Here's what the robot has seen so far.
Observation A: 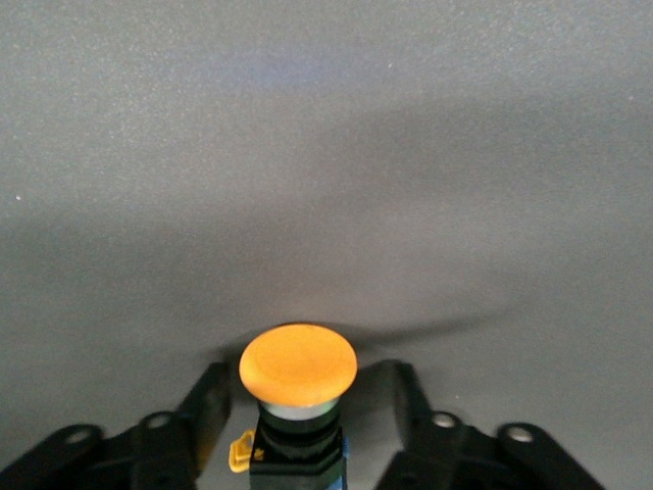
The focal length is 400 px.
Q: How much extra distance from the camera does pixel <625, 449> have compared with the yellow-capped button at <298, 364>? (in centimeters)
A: Pixel <625, 449> sits 3.6 centimeters further back.
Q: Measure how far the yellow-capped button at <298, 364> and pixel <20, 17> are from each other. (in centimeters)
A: It comes to 13.4 centimeters.
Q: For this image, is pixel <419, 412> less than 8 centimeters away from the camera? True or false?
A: false
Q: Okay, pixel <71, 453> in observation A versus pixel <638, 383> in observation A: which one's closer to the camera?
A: That would be pixel <71, 453> in observation A.
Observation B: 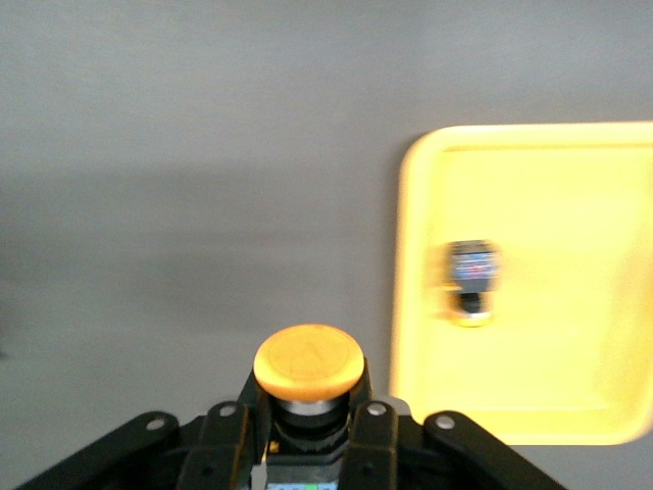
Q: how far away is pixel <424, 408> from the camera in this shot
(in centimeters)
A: Roughly 43.9 centimeters.
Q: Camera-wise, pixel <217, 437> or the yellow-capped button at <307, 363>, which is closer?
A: That would be pixel <217, 437>.
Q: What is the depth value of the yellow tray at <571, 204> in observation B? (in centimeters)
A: Around 34.4 centimeters.
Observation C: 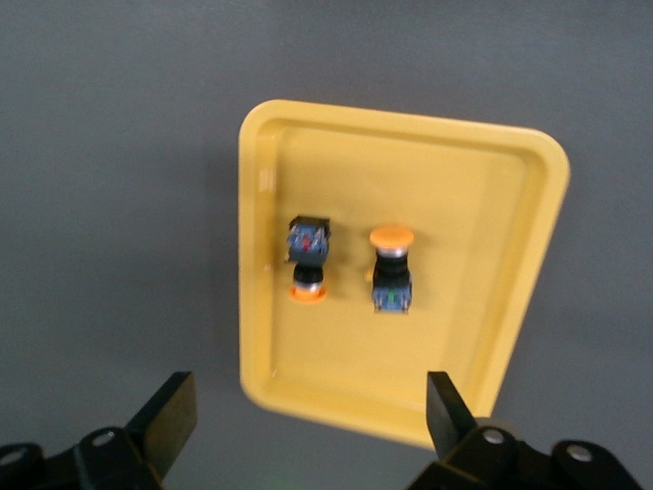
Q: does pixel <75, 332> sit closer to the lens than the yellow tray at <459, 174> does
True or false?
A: false
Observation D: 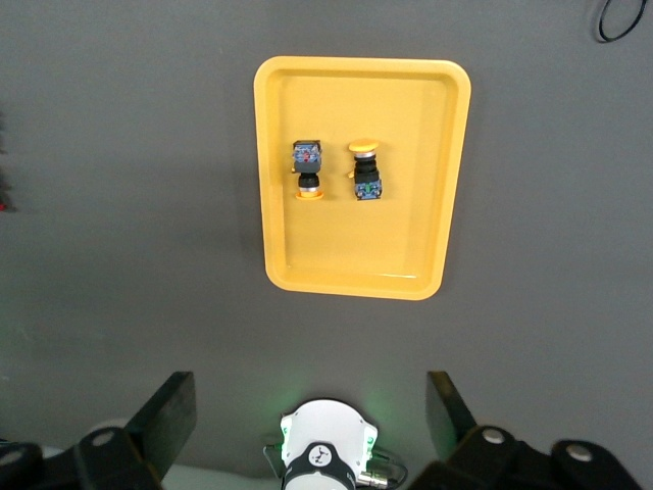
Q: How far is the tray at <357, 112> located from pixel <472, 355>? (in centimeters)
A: It comes to 43.9 centimeters.
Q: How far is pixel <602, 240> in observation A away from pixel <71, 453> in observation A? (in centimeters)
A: It comes to 17.5 centimeters.
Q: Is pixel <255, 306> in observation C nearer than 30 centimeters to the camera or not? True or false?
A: false
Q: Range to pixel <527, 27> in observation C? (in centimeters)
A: Roughly 29.2 centimeters.
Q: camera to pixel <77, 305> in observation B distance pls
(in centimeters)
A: That's 40.4 centimeters.
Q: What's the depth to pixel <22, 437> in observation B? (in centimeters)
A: Estimated at 47.9 centimeters.
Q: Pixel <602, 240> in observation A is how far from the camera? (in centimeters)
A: It's 13.8 centimeters away.
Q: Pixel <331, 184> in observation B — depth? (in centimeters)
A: Maybe 34.7 centimeters.
